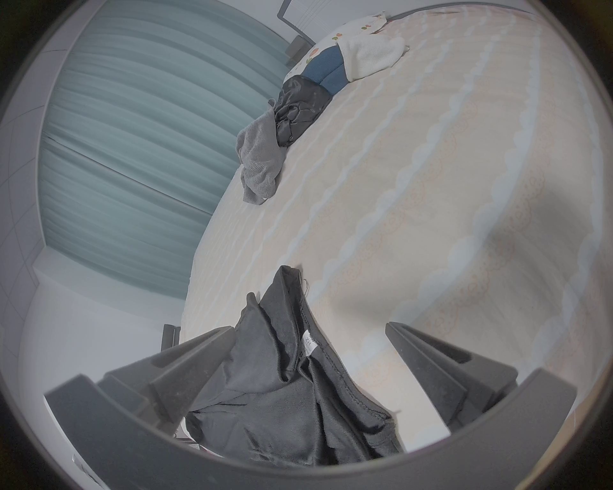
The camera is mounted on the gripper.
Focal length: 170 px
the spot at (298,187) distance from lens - 27.0 centimeters
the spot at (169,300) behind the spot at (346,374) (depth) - 186.0 centimeters
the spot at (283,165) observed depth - 36.7 centimeters
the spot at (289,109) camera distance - 32.7 centimeters
